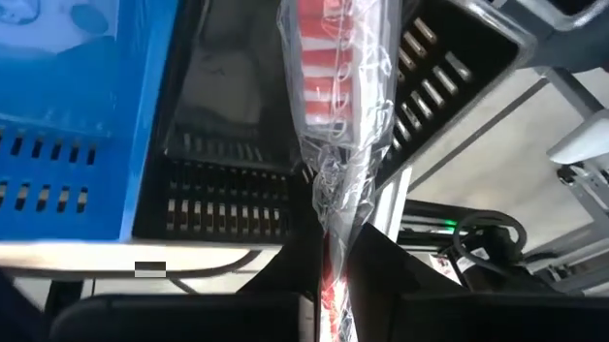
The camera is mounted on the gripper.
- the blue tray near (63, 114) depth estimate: 14.8 cm
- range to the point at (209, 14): 13.0 cm
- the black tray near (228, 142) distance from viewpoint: 19.2 cm
